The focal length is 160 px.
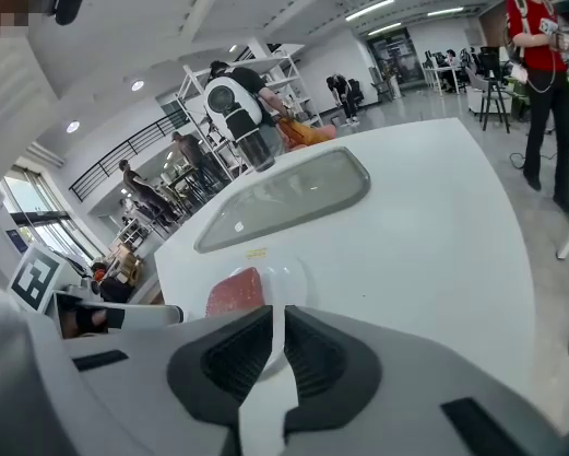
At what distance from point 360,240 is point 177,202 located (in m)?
3.545

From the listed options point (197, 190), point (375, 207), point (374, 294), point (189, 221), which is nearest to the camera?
point (374, 294)

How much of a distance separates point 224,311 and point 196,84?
2.256m

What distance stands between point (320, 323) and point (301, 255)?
0.342 ft

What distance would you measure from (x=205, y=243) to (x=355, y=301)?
31.1 centimetres

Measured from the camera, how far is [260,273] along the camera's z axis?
0.189 m

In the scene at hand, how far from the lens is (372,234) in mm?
156

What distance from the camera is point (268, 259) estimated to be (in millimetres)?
203

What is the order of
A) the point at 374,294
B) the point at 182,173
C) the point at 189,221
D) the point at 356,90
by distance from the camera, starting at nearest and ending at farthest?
the point at 374,294 < the point at 189,221 < the point at 182,173 < the point at 356,90

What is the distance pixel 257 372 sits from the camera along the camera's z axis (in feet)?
0.269

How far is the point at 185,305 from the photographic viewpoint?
20.9 cm

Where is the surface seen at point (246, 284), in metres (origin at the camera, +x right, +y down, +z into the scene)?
(-0.037, 0.056, 0.155)

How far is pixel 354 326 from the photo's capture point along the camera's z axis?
0.242ft

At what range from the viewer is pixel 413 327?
0.083m

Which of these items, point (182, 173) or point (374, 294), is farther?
point (182, 173)

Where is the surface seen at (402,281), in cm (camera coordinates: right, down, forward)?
(9.0, 4.1, 10.9)

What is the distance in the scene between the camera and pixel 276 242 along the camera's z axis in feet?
0.733

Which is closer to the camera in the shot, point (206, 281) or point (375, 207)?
point (375, 207)

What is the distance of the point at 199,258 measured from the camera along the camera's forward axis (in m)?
0.302

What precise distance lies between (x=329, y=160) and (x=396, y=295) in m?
0.314

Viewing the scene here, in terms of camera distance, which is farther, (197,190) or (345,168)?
(197,190)

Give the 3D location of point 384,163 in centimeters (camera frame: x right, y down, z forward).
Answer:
(16.6, -10.5, 23.8)

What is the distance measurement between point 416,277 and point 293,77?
338.7cm
